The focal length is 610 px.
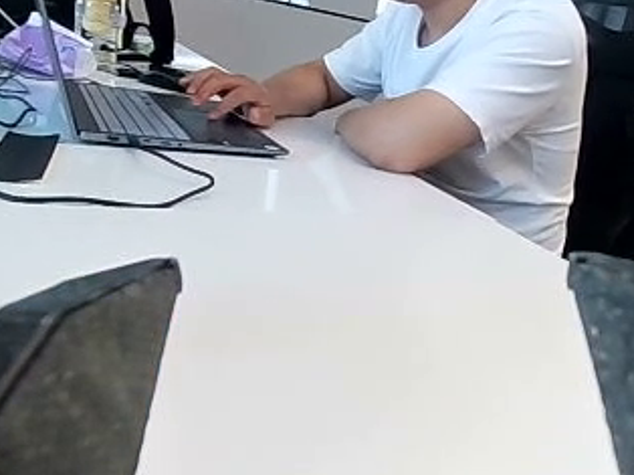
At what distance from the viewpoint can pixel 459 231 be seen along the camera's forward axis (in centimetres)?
58.4

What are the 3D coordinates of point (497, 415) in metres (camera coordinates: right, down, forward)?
(0.088, 0.087, 0.292)

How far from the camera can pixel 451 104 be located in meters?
0.778

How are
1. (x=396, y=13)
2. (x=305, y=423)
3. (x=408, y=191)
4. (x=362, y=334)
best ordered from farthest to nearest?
1. (x=396, y=13)
2. (x=408, y=191)
3. (x=362, y=334)
4. (x=305, y=423)

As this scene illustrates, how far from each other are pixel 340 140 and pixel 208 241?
1.705ft

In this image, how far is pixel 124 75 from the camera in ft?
3.542

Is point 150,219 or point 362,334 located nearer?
point 362,334

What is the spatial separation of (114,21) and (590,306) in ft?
4.026

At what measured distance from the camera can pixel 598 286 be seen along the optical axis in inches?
3.38

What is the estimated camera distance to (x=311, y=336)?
1.118 feet

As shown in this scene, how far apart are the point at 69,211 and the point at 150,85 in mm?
623

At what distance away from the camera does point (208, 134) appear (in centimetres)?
75.9

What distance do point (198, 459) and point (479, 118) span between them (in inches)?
25.09

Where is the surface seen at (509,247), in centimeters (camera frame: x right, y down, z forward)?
(18.2, 1.0, 56.0)

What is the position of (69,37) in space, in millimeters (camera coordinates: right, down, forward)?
(-368, -302, 983)

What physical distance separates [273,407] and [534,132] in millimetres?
675

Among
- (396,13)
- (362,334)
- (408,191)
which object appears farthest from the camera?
(396,13)

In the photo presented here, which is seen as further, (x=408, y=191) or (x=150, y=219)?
(x=408, y=191)

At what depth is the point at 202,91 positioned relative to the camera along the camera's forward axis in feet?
2.986

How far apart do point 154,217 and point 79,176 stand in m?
0.107

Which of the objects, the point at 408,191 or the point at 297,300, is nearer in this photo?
the point at 297,300

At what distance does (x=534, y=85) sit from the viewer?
77.7 cm

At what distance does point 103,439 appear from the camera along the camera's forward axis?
0.081 m
